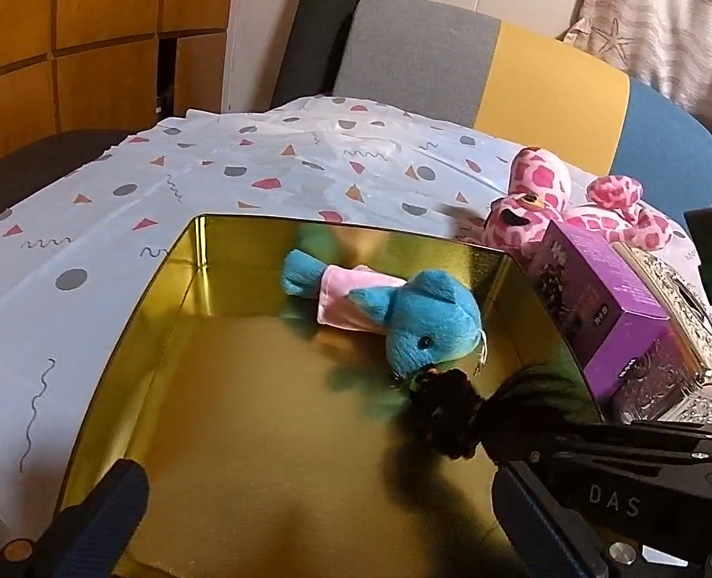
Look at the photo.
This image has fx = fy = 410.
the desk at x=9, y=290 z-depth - 0.27 m
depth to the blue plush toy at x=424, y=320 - 0.26 m
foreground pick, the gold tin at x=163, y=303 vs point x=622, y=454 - Point x=622, y=454
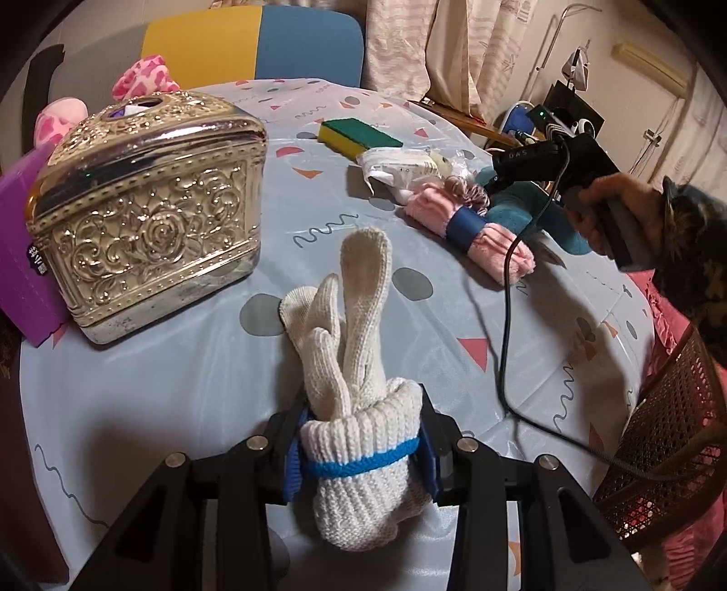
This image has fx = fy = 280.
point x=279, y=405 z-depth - 0.12 m
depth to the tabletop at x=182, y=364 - 0.12 m
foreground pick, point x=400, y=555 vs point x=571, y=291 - Point x=400, y=555
